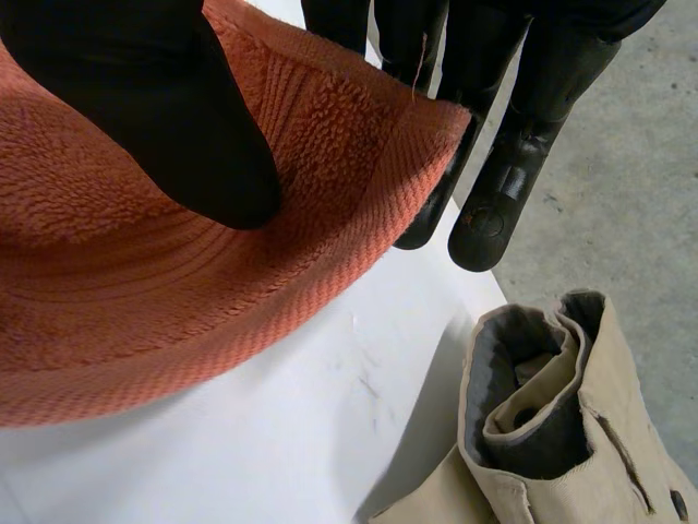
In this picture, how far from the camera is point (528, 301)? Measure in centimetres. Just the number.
58.0
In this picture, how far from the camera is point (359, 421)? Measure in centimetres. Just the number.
22.6
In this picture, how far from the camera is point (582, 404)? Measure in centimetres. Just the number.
18.3
